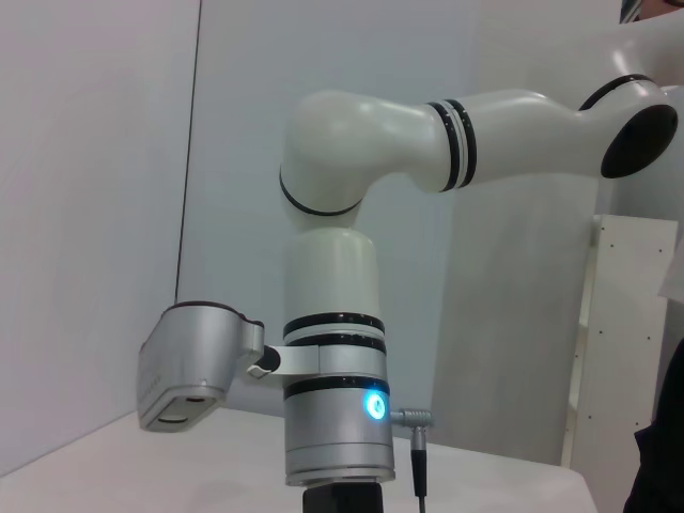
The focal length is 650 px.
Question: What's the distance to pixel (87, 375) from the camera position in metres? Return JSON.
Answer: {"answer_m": 0.792}

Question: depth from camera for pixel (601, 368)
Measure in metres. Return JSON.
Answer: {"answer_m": 1.840}

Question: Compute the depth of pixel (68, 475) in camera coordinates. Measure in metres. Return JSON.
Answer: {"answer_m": 0.688}

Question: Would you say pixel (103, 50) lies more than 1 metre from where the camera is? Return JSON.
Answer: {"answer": false}

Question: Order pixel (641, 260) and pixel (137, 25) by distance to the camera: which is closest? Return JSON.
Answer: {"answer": "pixel (137, 25)"}

